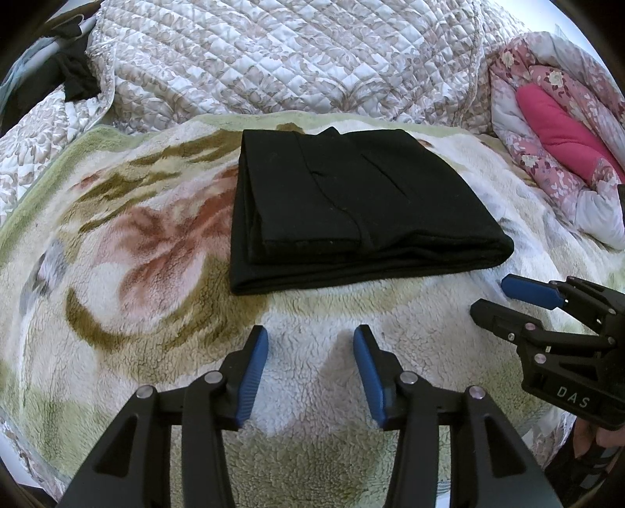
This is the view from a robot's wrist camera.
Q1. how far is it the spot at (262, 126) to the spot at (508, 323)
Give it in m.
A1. 0.372

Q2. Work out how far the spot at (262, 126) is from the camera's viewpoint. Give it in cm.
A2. 31.0

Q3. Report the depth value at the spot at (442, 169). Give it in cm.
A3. 18.9

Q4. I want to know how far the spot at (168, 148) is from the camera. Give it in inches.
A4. 9.2

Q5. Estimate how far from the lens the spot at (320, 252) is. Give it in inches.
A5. 4.7

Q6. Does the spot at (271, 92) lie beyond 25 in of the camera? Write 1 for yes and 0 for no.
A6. 0

